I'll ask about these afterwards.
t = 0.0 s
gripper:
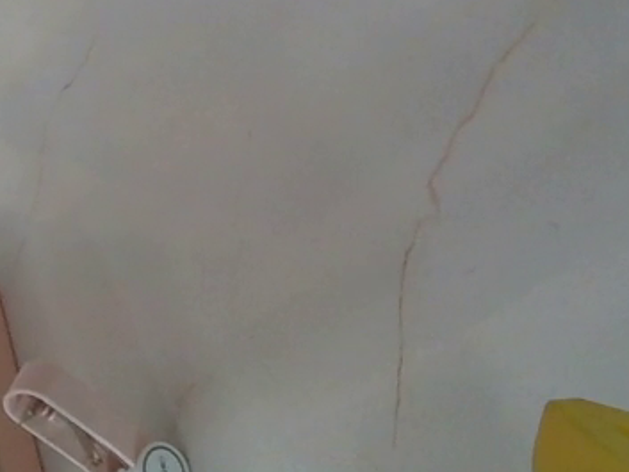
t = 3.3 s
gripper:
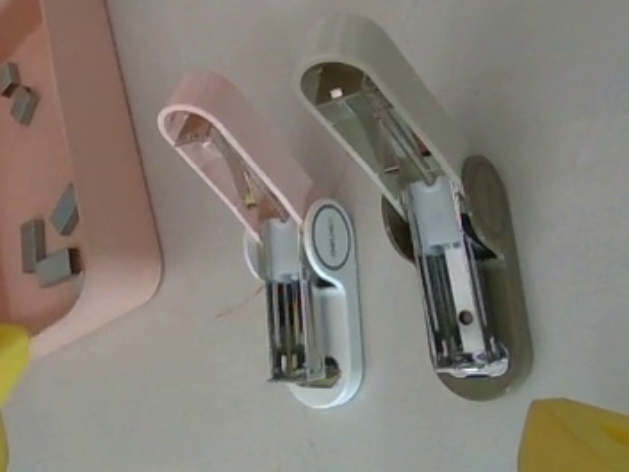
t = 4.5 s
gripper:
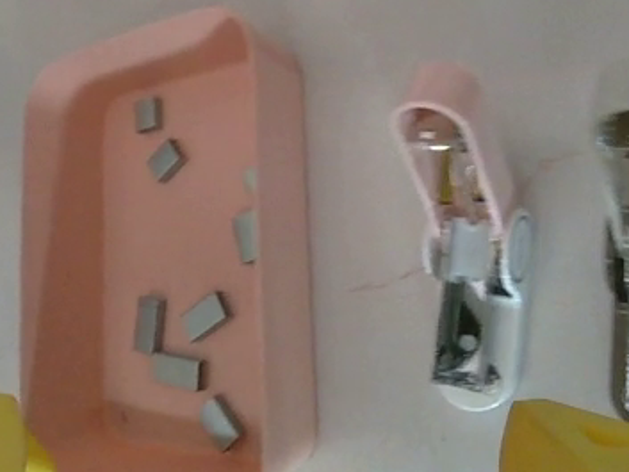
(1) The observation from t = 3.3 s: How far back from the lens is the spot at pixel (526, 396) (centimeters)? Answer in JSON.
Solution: {"estimate_cm": 19.9}
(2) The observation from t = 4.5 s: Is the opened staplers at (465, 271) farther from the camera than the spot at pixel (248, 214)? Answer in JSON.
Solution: {"estimate": false}
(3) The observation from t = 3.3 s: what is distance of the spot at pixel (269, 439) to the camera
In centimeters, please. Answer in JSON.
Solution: {"estimate_cm": 24.9}
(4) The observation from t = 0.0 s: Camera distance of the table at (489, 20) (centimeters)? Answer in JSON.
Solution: {"estimate_cm": 23.9}
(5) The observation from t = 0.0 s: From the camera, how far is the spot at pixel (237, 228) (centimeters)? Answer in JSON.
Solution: {"estimate_cm": 29.4}
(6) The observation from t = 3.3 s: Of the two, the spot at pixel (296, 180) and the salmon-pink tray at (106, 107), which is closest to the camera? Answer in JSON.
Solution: {"estimate": "spot at pixel (296, 180)"}
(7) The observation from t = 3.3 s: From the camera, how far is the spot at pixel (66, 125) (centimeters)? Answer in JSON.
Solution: {"estimate_cm": 26.2}
